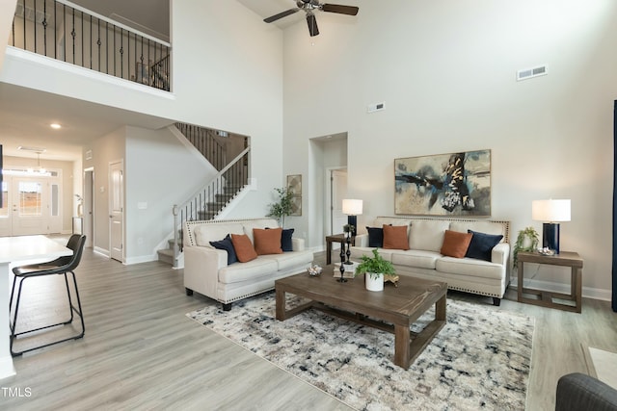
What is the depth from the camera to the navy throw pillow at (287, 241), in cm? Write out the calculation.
Edges: (288, 228), (286, 252)
Actual size across the view ≈ 36.3 cm
Apparent size = √((288 - 286)² + (252 - 228)²) = 24 px
Focal length ≈ 290 px
Depth = focal length × actual size / apparent size = 290 × 36.3 / 24 = 438.6 cm
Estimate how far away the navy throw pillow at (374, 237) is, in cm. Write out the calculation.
Edges: (374, 226), (374, 247)
Actual size across the view ≈ 35.9 cm
Apparent size = 247 - 226 = 21 px
Depth = focal length × actual size / apparent size = 290 × 35.9 / 21 = 495.8 cm
